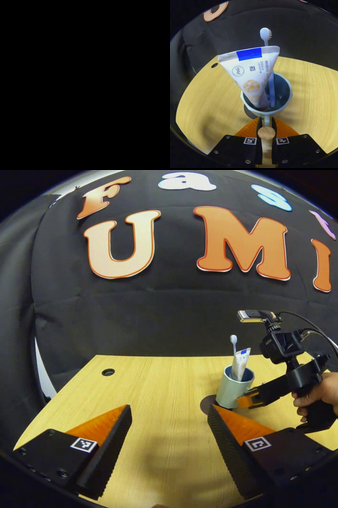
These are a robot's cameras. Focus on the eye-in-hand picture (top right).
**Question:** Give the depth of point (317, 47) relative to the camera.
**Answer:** about 0.188 meters

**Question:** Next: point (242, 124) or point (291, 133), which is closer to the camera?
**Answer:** point (291, 133)

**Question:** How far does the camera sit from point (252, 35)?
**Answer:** about 0.281 meters

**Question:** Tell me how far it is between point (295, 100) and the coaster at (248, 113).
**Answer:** about 0.135 meters

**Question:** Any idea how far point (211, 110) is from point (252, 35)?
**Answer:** about 0.392 meters

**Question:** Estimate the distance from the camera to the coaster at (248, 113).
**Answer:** about 0.185 meters

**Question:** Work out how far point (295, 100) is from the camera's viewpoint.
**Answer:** about 0.184 meters

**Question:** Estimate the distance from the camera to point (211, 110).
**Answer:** about 0.220 meters

